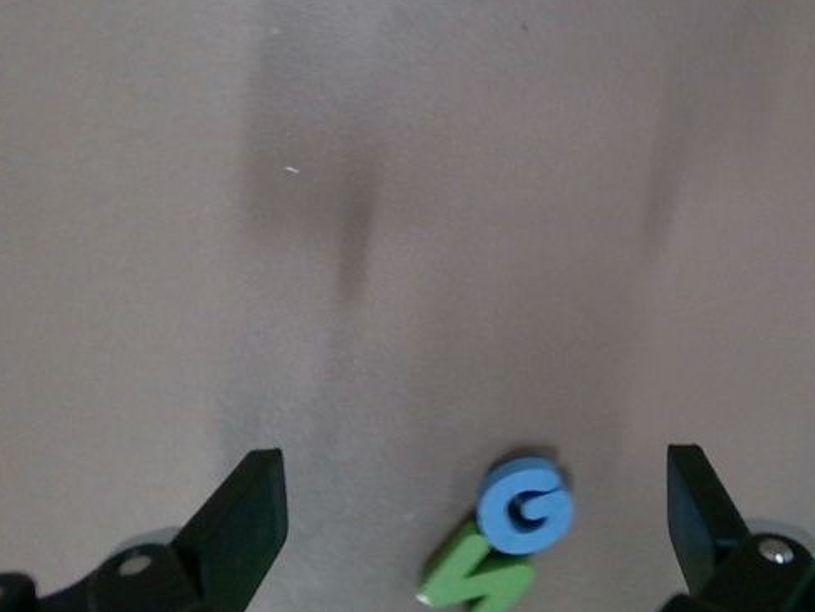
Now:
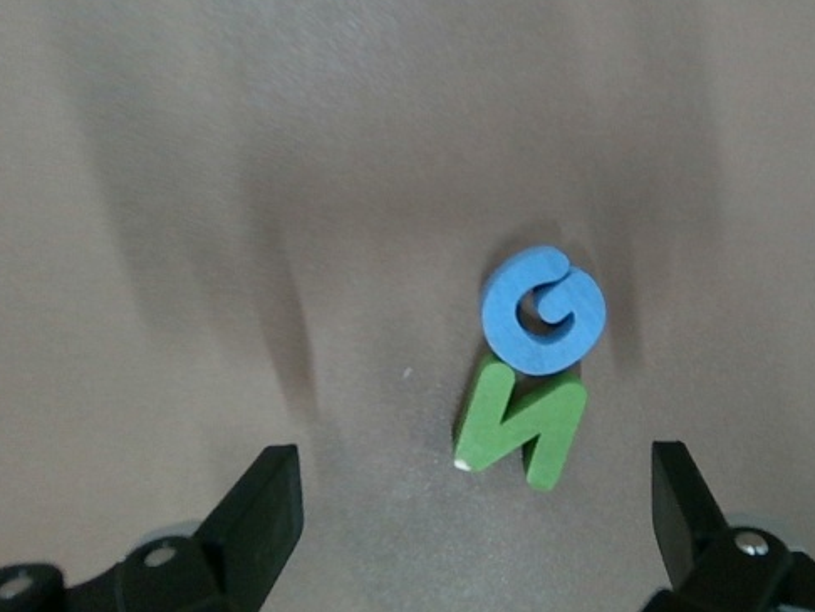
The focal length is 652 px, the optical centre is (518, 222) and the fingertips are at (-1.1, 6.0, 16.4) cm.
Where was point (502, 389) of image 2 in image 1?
[474, 554]
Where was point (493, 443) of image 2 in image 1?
[452, 590]
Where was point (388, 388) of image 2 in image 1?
[388, 519]
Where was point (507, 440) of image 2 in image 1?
[463, 591]
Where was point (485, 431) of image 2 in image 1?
[450, 580]
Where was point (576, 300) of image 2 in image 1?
[552, 509]
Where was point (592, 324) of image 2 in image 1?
[558, 529]
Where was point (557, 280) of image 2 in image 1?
[545, 492]
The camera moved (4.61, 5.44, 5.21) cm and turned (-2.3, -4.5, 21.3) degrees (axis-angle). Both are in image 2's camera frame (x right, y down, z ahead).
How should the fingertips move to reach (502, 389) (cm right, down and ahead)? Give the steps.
In image 1: (474, 554)
Lens distortion: small
With the camera's turn undone = (474, 554) rotated by (2.3, 4.5, -21.3) degrees = (641, 508)
Parallax in x = 641 − 502 = 139 px
Pixels from centre = 641 − 518 = 123 px
Depth = (focal length × move right − pixels from centre × move ahead) ÷ parallax = (652 × 4.61 − 123 × 5.21) ÷ 139 = (3005.72 − 640.83) ÷ 139 = 2364.89 ÷ 139 = 17.0 cm
Right of the camera = (x − centre x) × depth ÷ focal length = (502 − 518) × 17.0 ÷ 652 = -0.4 cm
Down from the camera = (y − centre y) × depth ÷ focal length = (389 − 222) × 17.0 ÷ 652 = 4.4 cm
Offset = (right, down, depth) − fingertips = (-0.4, 4.4, 17.0) − (-1.1, 6.0, 16.4) = (0.7, -1.6, 0.6) cm
Between the fingers? maybe
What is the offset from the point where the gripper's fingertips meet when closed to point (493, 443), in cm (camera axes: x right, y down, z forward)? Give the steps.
In image 1: (452, 590)
Lens distortion: small
With the camera's turn undone = (452, 590) rotated by (2.3, 4.5, -21.3) degrees = (634, 547)
Parallax in x = 634 − 493 = 141 px
Pixels from centre = 634 − 518 = 116 px
Depth = (focal length × move right − pixels from centre × move ahead) ÷ parallax = (652 × 4.61 − 116 × 5.21) ÷ 141 = (3005.72 − 604.36) ÷ 141 = 2401.36 ÷ 141 = 17.0 cm
Right of the camera = (x − centre x) × depth ÷ focal length = (493 − 518) × 17.0 ÷ 652 = -0.7 cm
Down from the camera = (y − centre y) × depth ÷ focal length = (443 − 222) × 17.0 ÷ 652 = 5.8 cm
Offset = (right, down, depth) − fingertips = (-0.7, 5.8, 17.0) − (-1.1, 6.0, 16.4) = (0.4, -0.2, 0.6) cm
Between the fingers? maybe
